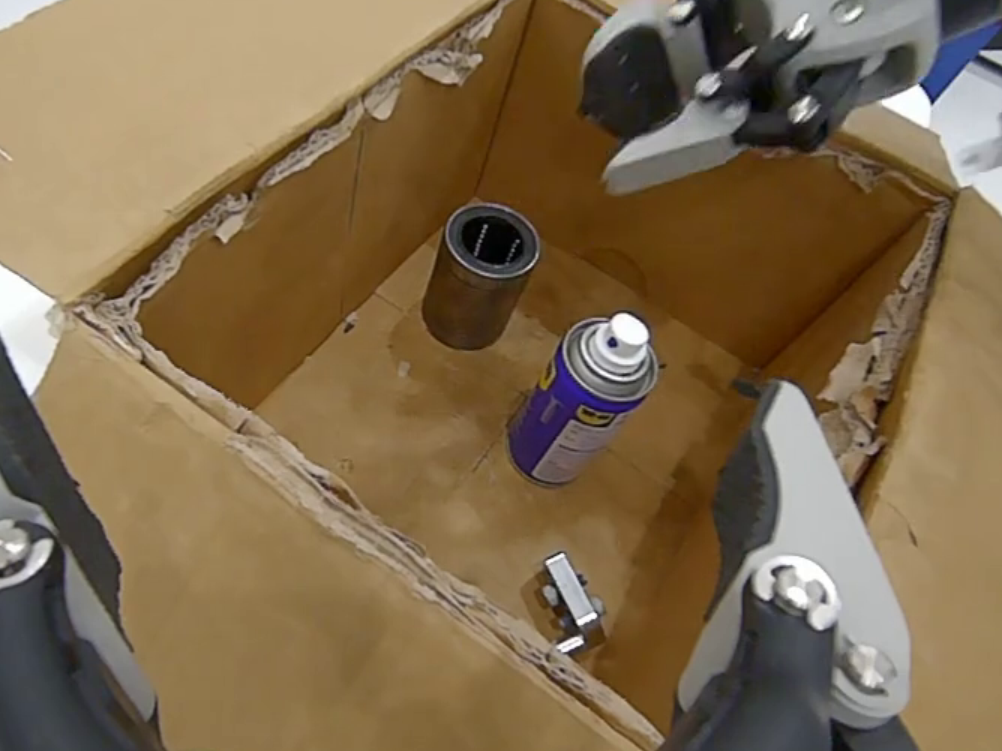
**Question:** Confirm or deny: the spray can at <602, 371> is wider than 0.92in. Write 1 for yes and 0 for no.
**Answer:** 1

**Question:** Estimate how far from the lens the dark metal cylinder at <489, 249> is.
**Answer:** 15.7in

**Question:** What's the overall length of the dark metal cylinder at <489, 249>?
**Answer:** 3.2in

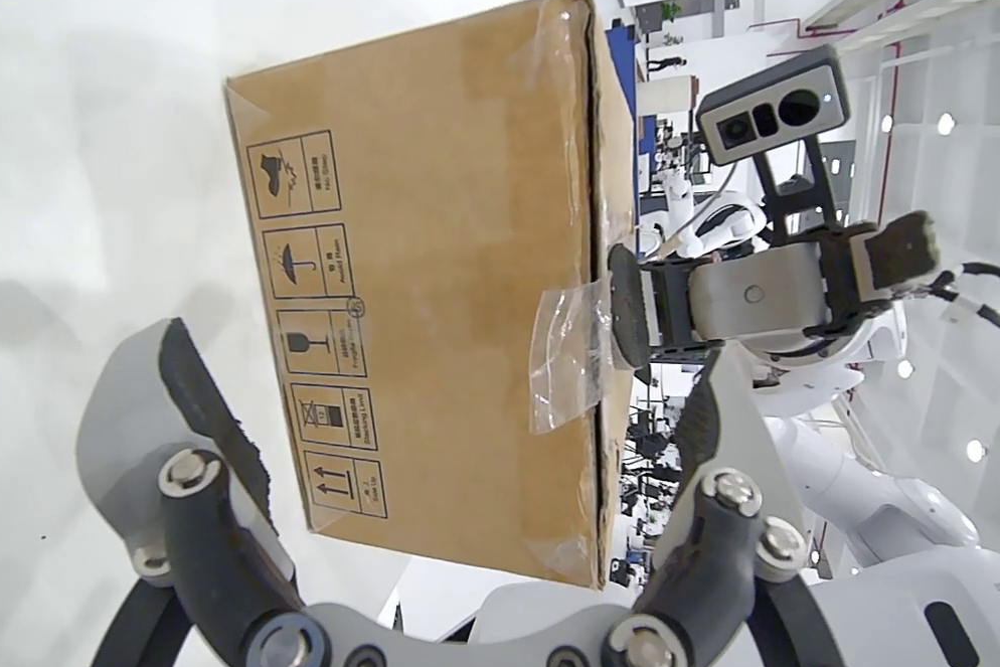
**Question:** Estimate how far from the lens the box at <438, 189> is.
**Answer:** 7.4in

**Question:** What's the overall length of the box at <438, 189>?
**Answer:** 9.2in

